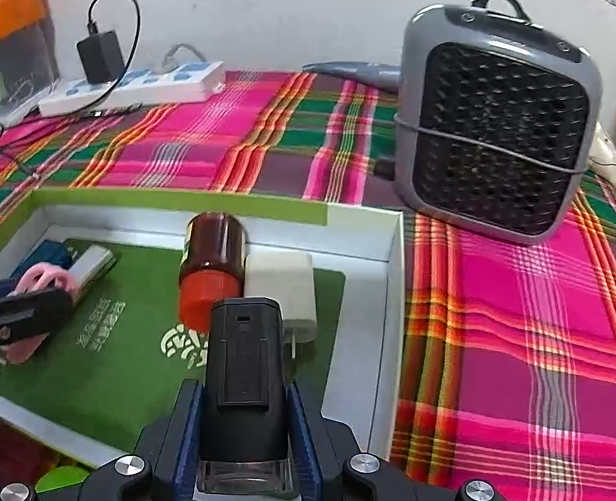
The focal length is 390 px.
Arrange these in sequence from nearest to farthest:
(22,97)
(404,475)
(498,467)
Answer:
(404,475) < (498,467) < (22,97)

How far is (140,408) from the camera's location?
0.478 feet

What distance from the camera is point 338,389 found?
15.7 cm

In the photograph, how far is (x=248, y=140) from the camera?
314mm

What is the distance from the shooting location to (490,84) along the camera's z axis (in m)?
0.166

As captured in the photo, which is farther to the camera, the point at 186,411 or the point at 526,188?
the point at 526,188

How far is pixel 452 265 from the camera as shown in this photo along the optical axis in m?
0.210

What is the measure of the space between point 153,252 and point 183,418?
0.473 feet

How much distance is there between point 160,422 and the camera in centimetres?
8.8

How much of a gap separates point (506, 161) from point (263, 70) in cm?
35.8

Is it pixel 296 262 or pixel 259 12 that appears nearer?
pixel 296 262

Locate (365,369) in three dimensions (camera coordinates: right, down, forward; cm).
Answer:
(2.7, 5.2, 16.4)

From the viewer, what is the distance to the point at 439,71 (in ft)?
0.569

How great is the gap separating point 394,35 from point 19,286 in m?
0.560

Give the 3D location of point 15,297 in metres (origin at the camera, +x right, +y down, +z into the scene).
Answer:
(-0.111, 0.015, 0.115)

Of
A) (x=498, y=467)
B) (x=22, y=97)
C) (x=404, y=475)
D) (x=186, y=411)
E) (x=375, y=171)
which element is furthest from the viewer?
(x=22, y=97)

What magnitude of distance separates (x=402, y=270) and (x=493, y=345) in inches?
2.63

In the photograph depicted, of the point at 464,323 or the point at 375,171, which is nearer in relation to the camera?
the point at 464,323

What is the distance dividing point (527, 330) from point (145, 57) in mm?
664

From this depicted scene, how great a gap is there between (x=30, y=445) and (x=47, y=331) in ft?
0.205

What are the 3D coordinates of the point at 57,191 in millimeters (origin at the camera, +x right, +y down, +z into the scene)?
(-163, -44, 214)

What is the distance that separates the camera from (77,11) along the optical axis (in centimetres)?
50.1

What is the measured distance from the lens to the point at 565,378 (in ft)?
0.524
